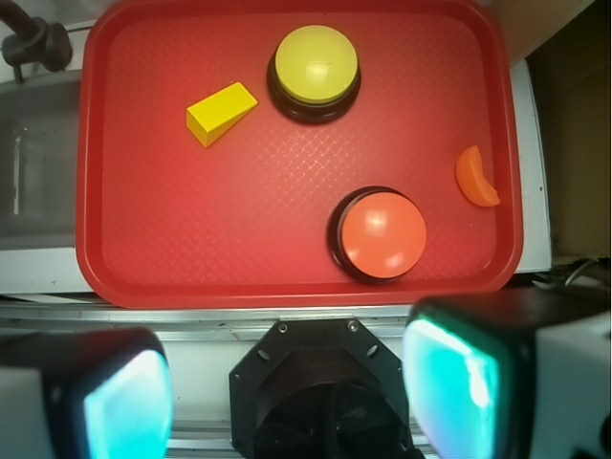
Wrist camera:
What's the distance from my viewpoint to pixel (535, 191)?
28.8 centimeters.

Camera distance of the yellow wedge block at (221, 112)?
27.2 centimeters.

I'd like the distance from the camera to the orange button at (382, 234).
25.2 centimeters.

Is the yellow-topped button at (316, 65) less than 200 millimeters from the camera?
No.

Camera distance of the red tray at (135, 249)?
27.8 centimeters.

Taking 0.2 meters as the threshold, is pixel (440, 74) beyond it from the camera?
Yes.

